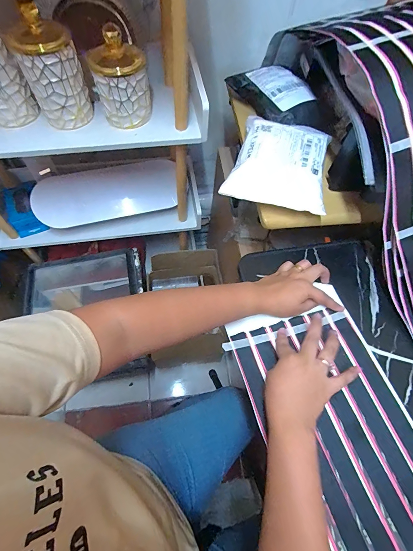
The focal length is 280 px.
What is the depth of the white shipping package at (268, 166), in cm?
49.8
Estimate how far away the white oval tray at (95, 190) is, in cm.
79.6
